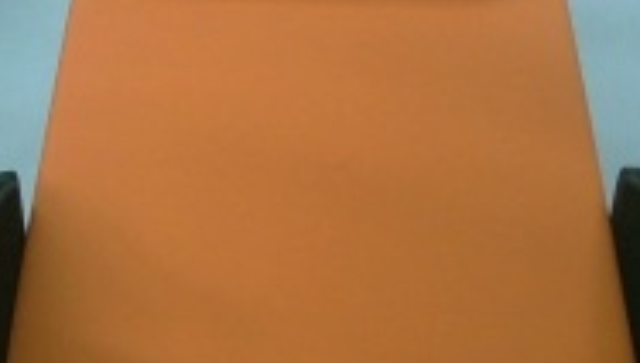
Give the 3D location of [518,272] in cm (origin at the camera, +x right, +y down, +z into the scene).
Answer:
(2.1, 1.0, 8.1)

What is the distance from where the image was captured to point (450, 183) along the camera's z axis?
86mm

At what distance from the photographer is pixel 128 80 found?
0.292 feet

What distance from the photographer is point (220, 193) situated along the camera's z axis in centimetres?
8.3

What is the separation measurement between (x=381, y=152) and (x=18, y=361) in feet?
0.151

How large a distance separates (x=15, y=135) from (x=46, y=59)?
0.039 meters

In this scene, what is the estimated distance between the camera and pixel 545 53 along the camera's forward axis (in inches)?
3.76

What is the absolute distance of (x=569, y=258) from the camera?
83 mm

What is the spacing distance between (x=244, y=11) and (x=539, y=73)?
1.46 inches

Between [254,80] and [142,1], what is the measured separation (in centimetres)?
1.9

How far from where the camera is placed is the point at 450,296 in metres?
0.079

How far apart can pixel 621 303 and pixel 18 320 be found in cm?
6.4

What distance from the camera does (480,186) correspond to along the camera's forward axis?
0.282 ft

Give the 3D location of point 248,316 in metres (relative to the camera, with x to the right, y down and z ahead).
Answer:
(-0.008, 0.014, 0.076)

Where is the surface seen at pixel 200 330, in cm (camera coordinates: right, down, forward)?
(-1.2, 1.5, 7.5)

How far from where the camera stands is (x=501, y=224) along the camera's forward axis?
8.4 centimetres

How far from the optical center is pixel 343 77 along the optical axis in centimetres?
9.2
